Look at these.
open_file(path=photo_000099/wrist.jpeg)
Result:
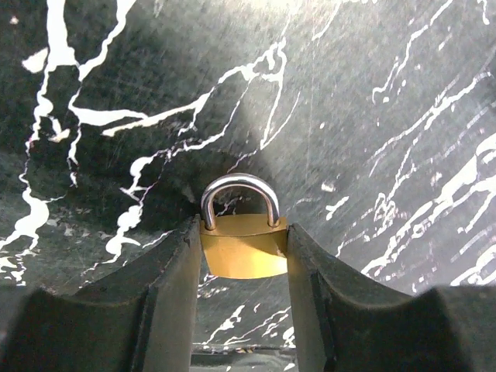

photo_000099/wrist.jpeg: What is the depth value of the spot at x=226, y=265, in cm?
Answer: 14.7cm.
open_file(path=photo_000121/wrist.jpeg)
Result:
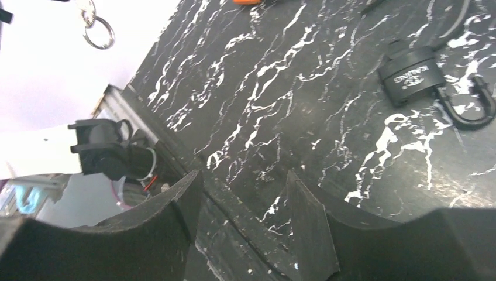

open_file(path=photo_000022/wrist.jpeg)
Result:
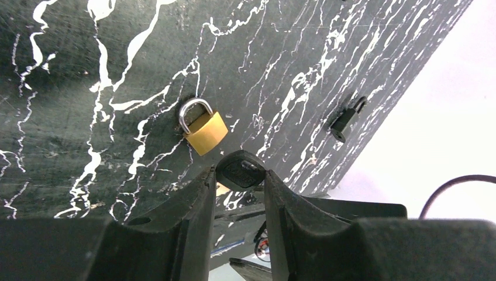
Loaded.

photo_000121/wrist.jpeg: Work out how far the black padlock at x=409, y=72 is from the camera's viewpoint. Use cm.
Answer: 27.6cm.
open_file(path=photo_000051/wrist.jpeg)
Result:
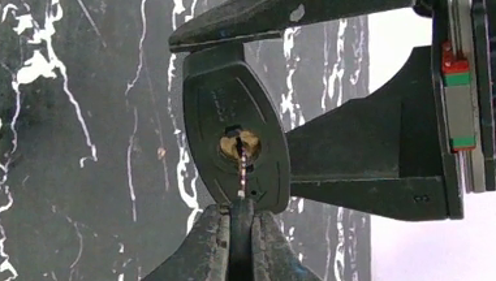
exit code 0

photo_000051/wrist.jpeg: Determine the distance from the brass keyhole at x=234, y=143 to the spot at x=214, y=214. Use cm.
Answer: 3.9cm.
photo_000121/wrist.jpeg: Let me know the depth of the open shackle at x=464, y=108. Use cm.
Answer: 26.4cm.
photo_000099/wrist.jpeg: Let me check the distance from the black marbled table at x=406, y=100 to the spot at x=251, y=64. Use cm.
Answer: 7.5cm.
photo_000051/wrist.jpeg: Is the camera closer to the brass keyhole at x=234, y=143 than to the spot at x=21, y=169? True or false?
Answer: True.
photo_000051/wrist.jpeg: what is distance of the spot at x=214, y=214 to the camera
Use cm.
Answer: 13.7cm.
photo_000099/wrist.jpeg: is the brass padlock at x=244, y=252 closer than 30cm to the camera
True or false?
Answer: True.
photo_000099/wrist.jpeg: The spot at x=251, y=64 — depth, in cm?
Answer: 11.1cm.
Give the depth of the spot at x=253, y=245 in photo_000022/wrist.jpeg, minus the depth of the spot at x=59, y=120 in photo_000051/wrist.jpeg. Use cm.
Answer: 32.6cm.
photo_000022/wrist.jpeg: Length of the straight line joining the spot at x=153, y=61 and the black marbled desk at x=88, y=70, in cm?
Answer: 4.0cm.
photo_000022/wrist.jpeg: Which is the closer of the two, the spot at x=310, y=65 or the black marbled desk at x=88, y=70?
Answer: The black marbled desk at x=88, y=70.
